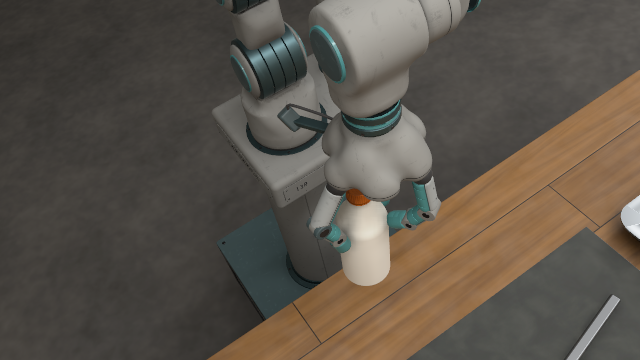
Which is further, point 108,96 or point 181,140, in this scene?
point 108,96

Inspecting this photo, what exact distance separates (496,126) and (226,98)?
46.15 inches

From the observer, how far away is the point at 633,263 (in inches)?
38.69

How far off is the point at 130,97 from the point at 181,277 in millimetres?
1036

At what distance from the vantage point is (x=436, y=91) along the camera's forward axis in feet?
8.084

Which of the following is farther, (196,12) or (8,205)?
(196,12)

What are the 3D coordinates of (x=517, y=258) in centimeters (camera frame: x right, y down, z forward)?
(34.5, 13.7, 101.8)

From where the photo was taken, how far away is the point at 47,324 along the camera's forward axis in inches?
80.86

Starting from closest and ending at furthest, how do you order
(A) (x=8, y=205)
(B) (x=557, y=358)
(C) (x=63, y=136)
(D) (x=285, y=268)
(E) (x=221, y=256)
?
(B) (x=557, y=358)
(D) (x=285, y=268)
(E) (x=221, y=256)
(A) (x=8, y=205)
(C) (x=63, y=136)

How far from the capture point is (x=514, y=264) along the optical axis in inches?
39.84

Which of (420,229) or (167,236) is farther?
(167,236)

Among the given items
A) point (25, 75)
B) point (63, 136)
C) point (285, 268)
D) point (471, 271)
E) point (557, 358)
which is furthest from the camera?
point (25, 75)

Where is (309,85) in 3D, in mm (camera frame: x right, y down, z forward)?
(-21, -185, 1138)

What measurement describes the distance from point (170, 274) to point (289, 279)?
61.8 cm

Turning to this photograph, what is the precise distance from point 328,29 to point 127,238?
1942 millimetres

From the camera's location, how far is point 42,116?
2719 mm

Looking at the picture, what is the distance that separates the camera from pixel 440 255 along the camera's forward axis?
1042mm

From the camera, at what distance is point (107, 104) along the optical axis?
106.54 inches

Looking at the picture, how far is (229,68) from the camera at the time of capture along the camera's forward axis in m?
2.738

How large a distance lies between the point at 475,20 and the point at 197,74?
4.334ft

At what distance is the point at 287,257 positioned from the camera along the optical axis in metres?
1.725

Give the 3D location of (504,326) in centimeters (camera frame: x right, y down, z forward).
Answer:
(30.0, 23.8, 94.6)

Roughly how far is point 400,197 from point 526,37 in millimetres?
1020
